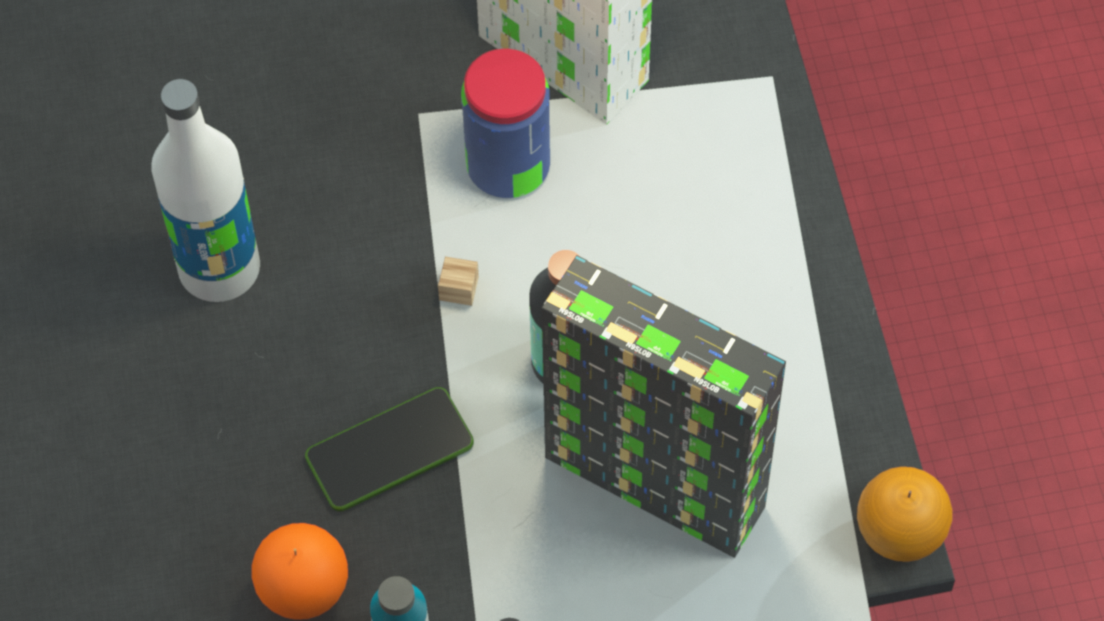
- Work out whether the box seen at column 658, row 405 or the spot at pixel column 1033, row 98 is the more distant one.
(a) the box seen at column 658, row 405
(b) the spot at pixel column 1033, row 98
- b
- Does the spot at pixel column 949, row 548 or the spot at pixel column 897, row 503 sit farther from the camera?
(a) the spot at pixel column 949, row 548
(b) the spot at pixel column 897, row 503
- a
- I need to know: is the bottle seen at column 203, row 201 over 200 centimeters from the camera?
(a) Yes
(b) No
- a
- Q: distance between the cube seen at column 458, row 280 and the box seen at column 658, row 405?
(a) 34 centimeters
(b) 69 centimeters
- a
- Please tell me the depth of the cube seen at column 458, row 280 as seen from the camera.
(a) 758 centimeters
(b) 264 centimeters
(c) 1283 centimeters
(d) 448 centimeters
- b
- Roughly how far is the bottle seen at column 203, row 201 from the spot at pixel column 637, row 231 in the actual scene?
(a) 20 centimeters
(b) 43 centimeters
(c) 90 centimeters
(d) 191 centimeters
- b
